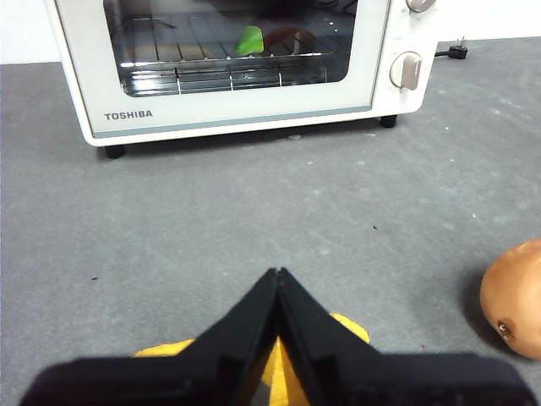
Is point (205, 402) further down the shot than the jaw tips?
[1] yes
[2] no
1
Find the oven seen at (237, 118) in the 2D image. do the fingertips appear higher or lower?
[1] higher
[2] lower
2
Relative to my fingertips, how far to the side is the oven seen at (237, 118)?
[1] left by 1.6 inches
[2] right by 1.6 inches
1
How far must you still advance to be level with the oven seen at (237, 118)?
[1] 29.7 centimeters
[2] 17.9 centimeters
1
